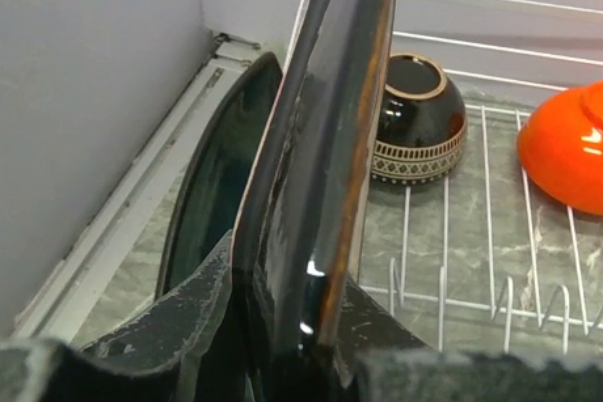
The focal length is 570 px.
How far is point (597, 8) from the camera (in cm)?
44.2
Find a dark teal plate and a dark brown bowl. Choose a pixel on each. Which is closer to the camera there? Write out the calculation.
Dark teal plate: at (206, 190), depth: about 20.1 cm
Dark brown bowl: at (420, 118), depth: about 40.0 cm
Depths: 20.1 < 40.0
Closer: dark teal plate
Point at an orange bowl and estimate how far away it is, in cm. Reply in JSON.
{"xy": [595, 147], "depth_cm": 39.4}
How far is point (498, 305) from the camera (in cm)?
38.5
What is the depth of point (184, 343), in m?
0.078
